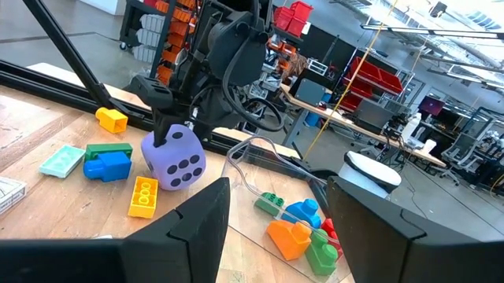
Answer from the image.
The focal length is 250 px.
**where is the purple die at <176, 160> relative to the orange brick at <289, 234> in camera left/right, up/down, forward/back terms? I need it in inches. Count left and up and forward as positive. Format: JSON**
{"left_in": 6.8, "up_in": 4.5, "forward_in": 0.0}

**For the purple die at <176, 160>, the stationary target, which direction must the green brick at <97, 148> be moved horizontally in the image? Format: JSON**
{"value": "right"}

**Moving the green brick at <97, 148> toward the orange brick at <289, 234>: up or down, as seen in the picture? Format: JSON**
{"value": "down"}

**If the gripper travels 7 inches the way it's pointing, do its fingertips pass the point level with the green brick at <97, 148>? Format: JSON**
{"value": false}

